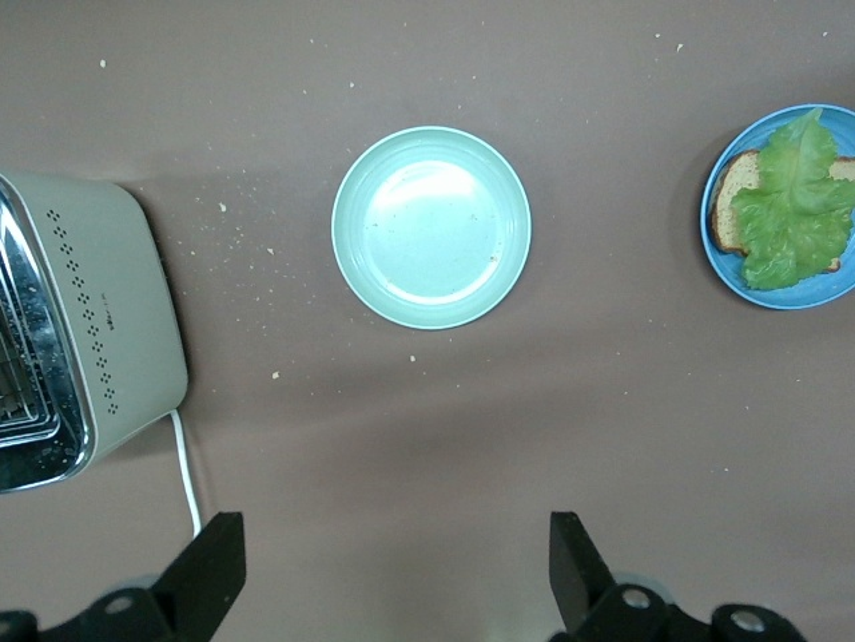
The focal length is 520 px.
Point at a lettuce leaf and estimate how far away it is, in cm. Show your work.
Location: (794, 220)
Endpoints: (761, 150), (818, 272)
Size in the image = √((818 - 761)² + (272 - 150)²) = 135 px
Physical size ≈ 13.5 cm
Depth = focal length × physical size / size in the image = 520 × 13.5 / 135 = 52.0 cm
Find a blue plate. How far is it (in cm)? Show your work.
Location: (432, 217)
Endpoints: (431, 127), (431, 328)
Size in the image = 328 - 127 = 201 px
Physical size ≈ 19.9 cm
Depth = focal length × physical size / size in the image = 520 × 19.9 / 201 = 51.5 cm
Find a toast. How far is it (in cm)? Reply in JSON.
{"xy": [740, 174], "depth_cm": 50.3}
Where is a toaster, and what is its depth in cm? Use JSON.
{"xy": [94, 367], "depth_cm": 40.4}
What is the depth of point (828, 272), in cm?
52.8
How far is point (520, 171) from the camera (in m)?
0.526
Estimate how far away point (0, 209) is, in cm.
35.8
